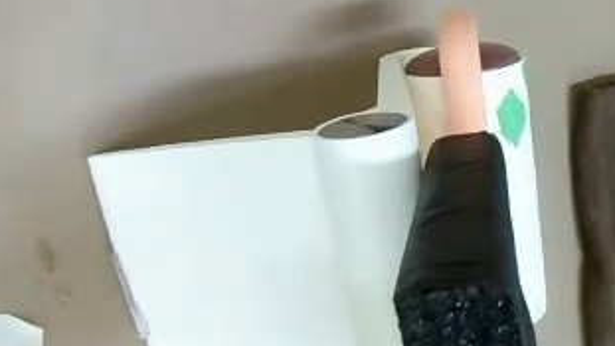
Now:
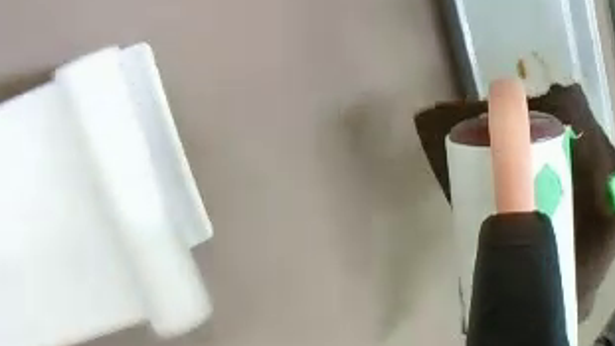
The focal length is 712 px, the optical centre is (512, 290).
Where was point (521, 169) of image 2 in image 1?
moved
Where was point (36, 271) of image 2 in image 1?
[252, 345]
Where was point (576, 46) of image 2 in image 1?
out of view
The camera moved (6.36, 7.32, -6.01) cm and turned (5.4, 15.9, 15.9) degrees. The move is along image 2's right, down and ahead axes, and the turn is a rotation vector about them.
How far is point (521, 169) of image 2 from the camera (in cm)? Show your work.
Match in image 1: it moved, so can't triangulate
Estimated depth ≈ 18.0 cm
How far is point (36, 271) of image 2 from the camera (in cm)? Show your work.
Match in image 1: (252, 345)
Lens distortion: too large to triangulate
Estimated depth ≈ 24.2 cm
